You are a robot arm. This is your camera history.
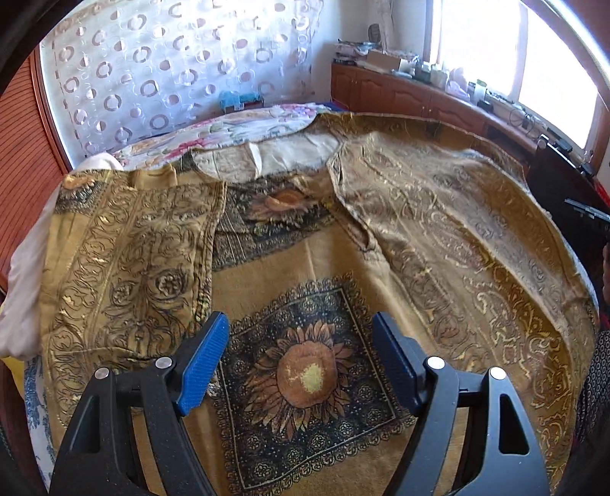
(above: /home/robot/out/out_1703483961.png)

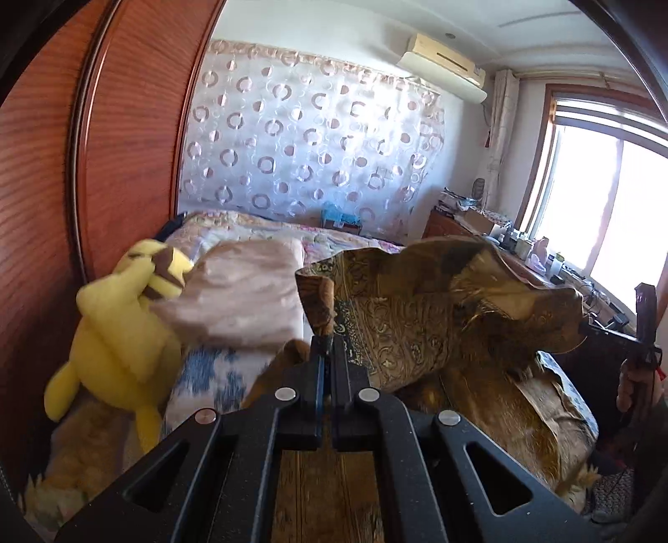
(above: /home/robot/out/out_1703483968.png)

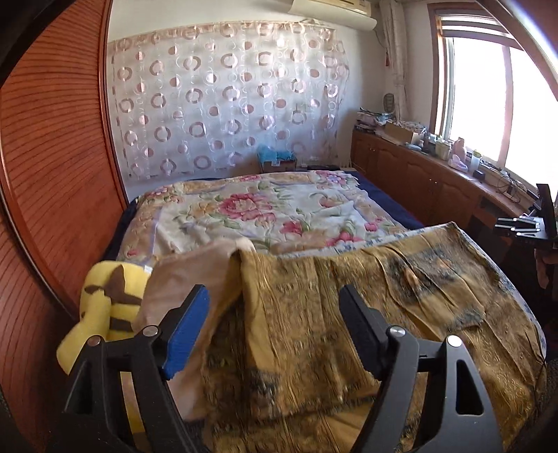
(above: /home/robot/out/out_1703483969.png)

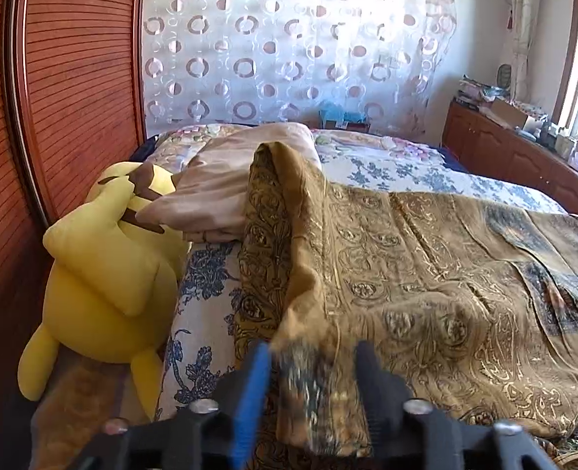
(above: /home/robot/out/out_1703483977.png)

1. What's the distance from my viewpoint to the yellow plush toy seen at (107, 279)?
33.1 cm
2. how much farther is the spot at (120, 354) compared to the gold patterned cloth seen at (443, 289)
15.4 cm
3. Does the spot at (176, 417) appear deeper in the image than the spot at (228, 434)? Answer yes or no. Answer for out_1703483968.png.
yes
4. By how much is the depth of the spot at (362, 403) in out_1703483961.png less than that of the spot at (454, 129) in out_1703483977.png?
197.1 cm
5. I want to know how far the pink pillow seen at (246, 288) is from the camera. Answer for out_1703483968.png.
31.4 cm
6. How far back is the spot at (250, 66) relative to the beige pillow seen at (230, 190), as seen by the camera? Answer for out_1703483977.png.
156.0 cm
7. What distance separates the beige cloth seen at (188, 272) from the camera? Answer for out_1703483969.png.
26.7 cm
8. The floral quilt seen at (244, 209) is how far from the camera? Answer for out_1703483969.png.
104.1 cm
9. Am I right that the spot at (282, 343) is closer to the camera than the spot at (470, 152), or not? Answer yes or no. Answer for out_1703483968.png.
yes
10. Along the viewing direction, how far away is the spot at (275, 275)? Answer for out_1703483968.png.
35.4 cm
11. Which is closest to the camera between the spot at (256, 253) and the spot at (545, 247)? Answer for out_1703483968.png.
the spot at (256, 253)
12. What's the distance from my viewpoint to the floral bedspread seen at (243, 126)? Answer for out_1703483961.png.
101.2 cm
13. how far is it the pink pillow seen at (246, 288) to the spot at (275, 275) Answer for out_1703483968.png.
5.3 cm
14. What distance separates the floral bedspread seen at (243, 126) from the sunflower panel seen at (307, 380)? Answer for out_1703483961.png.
117.9 cm
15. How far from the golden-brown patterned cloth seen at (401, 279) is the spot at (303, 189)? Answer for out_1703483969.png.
100.1 cm
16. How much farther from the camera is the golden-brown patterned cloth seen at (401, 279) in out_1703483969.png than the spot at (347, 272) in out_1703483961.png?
14.8 cm
